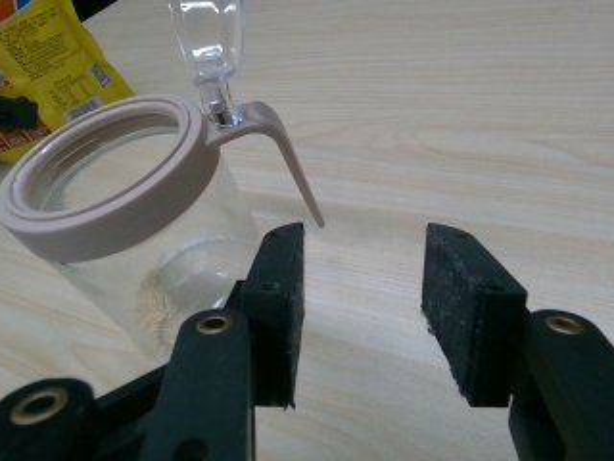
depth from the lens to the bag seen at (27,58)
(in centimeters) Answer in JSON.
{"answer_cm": 33.9}
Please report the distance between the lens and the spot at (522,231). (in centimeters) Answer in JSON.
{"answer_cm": 19.7}
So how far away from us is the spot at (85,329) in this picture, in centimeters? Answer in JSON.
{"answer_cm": 22.6}
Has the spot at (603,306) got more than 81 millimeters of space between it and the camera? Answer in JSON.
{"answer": true}
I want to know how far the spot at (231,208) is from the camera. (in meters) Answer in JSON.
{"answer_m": 0.174}
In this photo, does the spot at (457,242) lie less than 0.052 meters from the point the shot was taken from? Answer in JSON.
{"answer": false}
